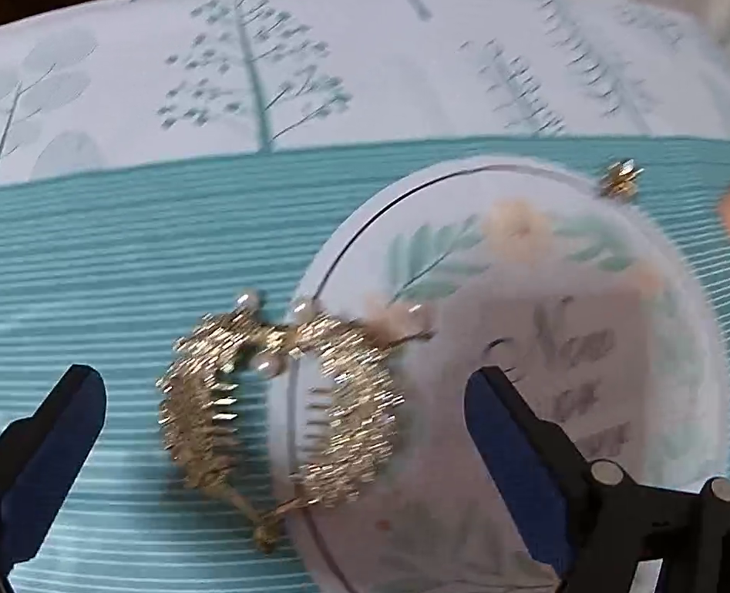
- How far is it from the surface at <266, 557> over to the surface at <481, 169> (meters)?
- ~0.170 meters
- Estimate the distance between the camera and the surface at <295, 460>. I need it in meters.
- It's about 0.142 meters away.
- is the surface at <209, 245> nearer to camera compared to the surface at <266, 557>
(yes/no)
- No.
